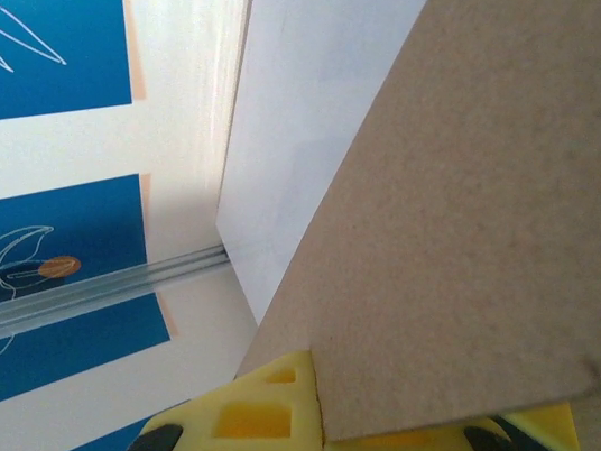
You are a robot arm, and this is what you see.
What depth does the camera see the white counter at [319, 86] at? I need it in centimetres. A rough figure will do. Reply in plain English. Along the camera's viewing axis, the white counter at [319, 86] is 38 centimetres out.
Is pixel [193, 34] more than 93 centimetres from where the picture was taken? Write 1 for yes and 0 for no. 0
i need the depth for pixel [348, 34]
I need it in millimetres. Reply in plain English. The camera is separated from pixel [348, 34] by 331 millimetres.
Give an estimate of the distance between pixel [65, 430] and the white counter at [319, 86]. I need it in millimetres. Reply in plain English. Measured in 3D, the distance from pixel [65, 430] to the white counter at [319, 86] is 631 millimetres.
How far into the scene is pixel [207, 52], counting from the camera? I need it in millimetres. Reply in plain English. In this image, the depth of pixel [207, 52] is roughly 503 millimetres.
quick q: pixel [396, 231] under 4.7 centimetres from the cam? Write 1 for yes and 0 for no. 0
